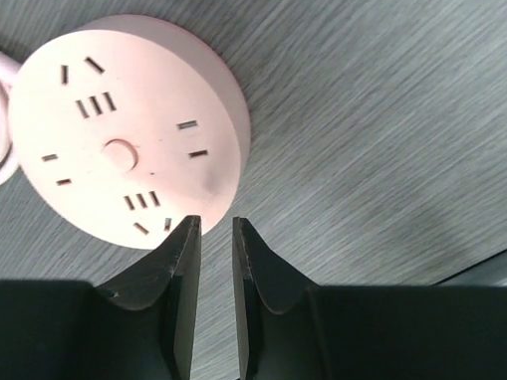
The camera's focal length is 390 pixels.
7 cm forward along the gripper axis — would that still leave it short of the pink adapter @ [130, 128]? No
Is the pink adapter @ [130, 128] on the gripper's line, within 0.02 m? No
